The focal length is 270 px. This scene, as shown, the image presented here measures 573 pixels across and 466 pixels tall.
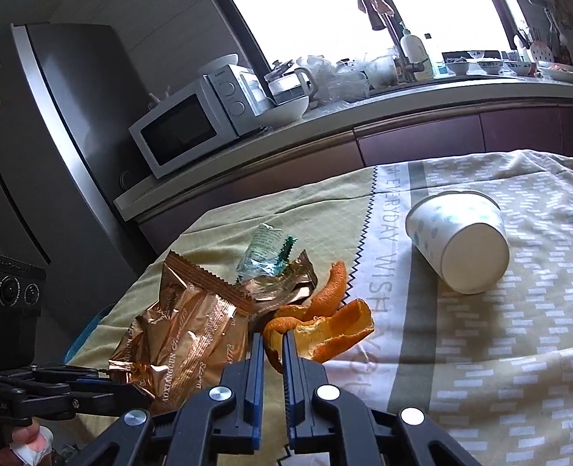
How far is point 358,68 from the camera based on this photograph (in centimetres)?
94.4

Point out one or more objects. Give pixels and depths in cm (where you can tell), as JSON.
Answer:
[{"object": "grey fridge", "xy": [46, 144]}, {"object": "white paper cup", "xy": [460, 247], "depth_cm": 14.3}, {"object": "kitchen counter", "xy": [424, 100], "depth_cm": 52.7}, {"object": "microwave", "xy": [188, 126], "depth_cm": 84.1}]

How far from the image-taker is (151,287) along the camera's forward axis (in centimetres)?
36.2

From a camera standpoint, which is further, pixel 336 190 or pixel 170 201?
pixel 170 201

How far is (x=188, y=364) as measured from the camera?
0.122m

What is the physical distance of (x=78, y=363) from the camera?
25.7cm

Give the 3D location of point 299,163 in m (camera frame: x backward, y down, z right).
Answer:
(-0.660, -0.171, 0.032)

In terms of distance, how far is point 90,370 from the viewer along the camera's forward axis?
143 mm

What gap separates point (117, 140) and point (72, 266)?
1.743 ft

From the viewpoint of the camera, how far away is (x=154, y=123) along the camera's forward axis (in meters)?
0.847

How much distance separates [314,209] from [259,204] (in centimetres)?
13.9

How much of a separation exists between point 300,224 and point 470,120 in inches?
21.63

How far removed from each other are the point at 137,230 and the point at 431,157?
3.076 feet

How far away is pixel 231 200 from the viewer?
735mm

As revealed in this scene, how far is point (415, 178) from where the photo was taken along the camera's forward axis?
1.070 feet

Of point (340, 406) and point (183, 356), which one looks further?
point (183, 356)

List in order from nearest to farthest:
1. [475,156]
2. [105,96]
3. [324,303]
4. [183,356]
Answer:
[183,356], [324,303], [475,156], [105,96]

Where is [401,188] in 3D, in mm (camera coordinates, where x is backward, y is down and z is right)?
(-324, -60, 146)
